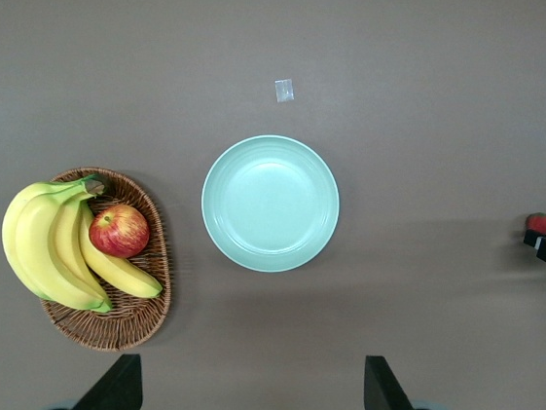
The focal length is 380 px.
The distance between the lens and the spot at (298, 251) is 557 mm.
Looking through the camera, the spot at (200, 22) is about 548 mm away.
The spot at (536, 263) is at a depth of 554 mm.
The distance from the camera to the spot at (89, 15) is 557 mm.
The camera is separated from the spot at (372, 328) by 579 mm.
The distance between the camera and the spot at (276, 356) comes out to 593 mm.
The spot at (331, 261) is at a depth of 573 mm.
